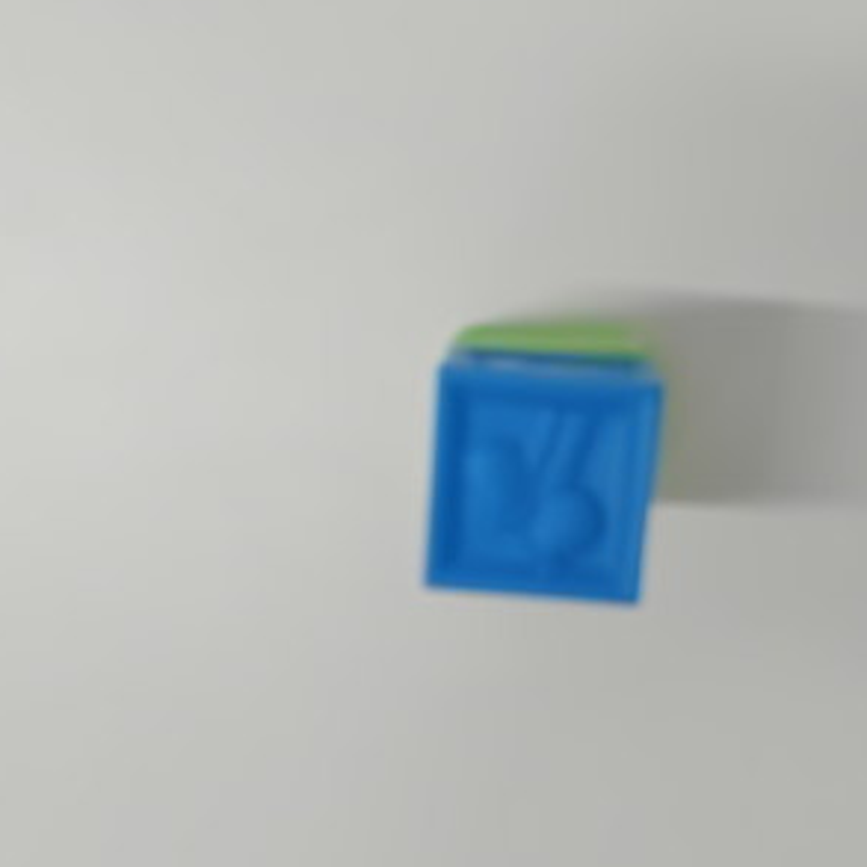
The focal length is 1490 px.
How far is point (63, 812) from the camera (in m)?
0.49
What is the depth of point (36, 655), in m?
0.47
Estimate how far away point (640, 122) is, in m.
0.43
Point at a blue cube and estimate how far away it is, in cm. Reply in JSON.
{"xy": [545, 433], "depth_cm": 35.6}
